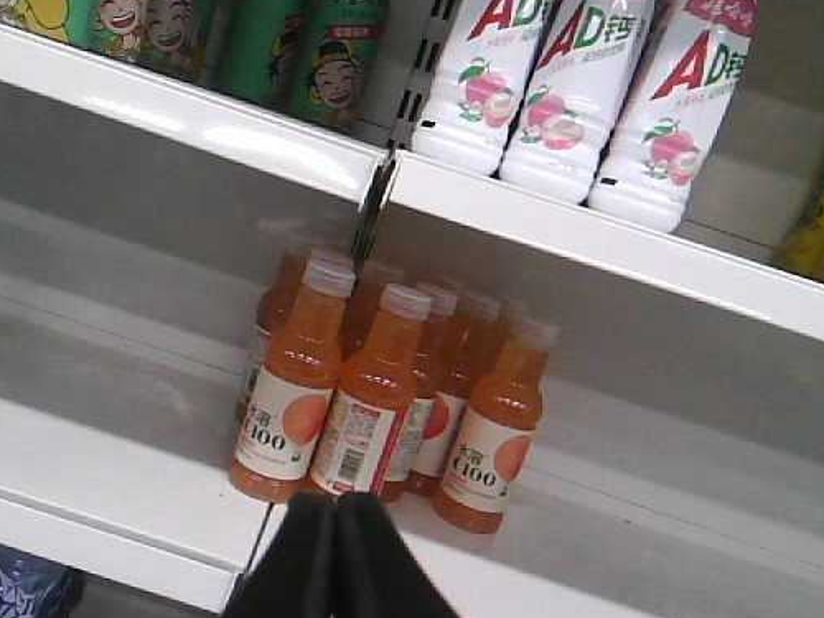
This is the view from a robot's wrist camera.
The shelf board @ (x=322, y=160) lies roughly 38.3 cm from the fingertips.
